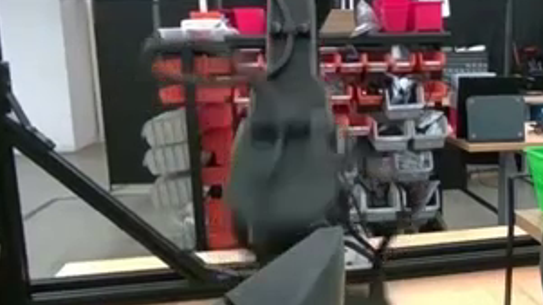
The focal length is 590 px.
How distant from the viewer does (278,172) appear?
0.343 meters

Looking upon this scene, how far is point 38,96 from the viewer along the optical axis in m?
5.214

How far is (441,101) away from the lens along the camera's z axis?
7.901ft

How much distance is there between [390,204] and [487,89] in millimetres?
635

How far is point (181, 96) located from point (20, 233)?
6.457 ft

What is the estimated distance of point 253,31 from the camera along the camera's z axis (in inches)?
103.93

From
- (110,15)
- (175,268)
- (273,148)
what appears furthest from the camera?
(110,15)

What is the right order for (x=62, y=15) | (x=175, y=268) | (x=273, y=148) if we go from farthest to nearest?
(x=62, y=15)
(x=175, y=268)
(x=273, y=148)

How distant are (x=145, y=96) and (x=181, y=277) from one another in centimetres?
327.8

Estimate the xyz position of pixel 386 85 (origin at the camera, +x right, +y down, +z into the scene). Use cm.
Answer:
(46.8, -26.9, 230.5)

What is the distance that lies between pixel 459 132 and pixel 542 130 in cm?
40.7

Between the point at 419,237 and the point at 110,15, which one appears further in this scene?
the point at 110,15

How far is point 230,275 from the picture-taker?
0.761 metres

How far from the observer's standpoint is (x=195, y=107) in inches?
101.80

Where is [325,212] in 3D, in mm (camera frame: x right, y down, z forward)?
(32, 34, 331)

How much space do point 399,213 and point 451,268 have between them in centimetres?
166.8

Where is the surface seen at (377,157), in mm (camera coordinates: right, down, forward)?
(455, 23, 2434)

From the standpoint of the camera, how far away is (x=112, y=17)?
3986 millimetres

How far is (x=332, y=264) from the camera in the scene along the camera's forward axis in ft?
0.290

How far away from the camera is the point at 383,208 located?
2425 mm

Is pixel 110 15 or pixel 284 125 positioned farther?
pixel 110 15
